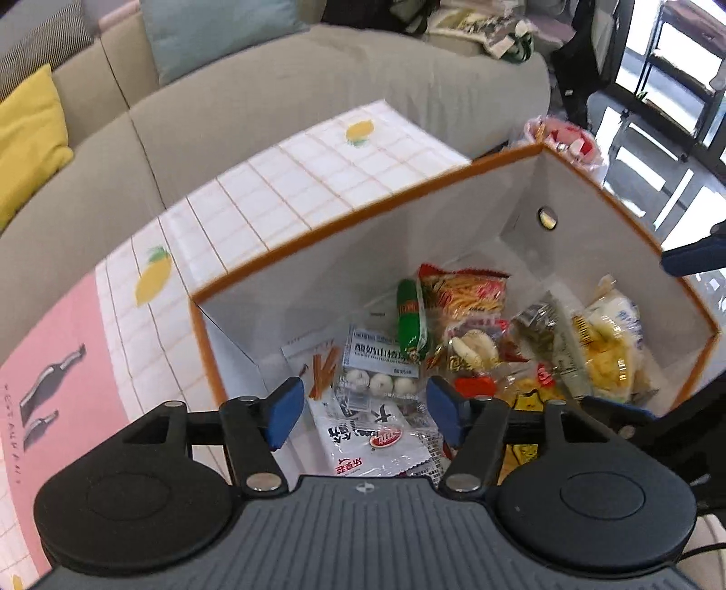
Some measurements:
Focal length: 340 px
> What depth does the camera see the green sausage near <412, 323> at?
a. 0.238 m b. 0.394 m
a.
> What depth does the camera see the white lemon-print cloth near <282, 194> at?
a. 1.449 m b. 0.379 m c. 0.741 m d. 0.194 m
b.
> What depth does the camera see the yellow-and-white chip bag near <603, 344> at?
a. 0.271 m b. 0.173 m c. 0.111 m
b.
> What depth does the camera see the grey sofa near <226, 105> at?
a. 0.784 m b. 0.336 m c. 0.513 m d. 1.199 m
c.
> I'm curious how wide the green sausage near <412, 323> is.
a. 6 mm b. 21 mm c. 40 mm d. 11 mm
b.
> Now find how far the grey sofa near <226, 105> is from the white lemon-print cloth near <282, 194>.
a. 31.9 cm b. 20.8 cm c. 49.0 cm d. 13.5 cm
a.
